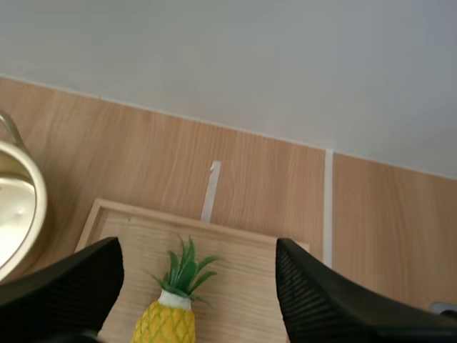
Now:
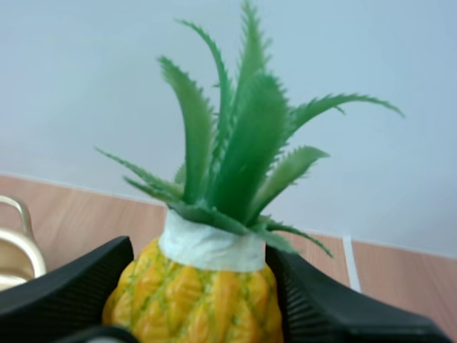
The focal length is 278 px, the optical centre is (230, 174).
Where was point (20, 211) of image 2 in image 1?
[4, 121]
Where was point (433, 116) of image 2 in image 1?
[442, 39]
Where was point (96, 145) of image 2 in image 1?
[71, 46]
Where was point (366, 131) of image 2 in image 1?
[365, 51]
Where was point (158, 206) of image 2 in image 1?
[146, 112]
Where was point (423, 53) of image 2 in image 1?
out of view
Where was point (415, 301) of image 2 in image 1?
[378, 209]
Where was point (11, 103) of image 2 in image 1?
out of view
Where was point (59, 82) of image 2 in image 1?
out of view
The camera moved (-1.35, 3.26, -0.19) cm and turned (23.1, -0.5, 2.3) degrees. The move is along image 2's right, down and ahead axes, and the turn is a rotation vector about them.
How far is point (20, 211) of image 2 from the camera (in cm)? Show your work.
Same point in image 1: (4, 121)
Lens distortion: small
Corrected for the turn = (4, 121) rotated by (-23.1, 0.5, -2.3) degrees = (6, 244)
Parallax in y = 244 - 211 = 33 px
Pixels from centre = 244 - 174 = 70 px
Depth = (focal length * move down - pixels from centre * move ahead) / parallax = (278 * 3.26 - 70 * (-0.19)) / 33 = (906.28 - (-13.3)) / 33 = 919.58 / 33 = 27.9 cm
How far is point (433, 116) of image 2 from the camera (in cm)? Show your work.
Same point in image 1: (442, 39)
Lens distortion: small
Corrected for the turn = (442, 39) rotated by (-23.1, 0.5, -2.3) degrees = (420, 153)
Parallax in y = 153 - 116 = 37 px
Pixels from centre = 153 - 174 = -21 px
Depth = (focal length * move down - pixels from centre * move ahead) / parallax = (278 * 3.26 - (-21) * (-0.19)) / 37 = (906.28 - 3.99) / 37 = 902.29 / 37 = 24.4 cm
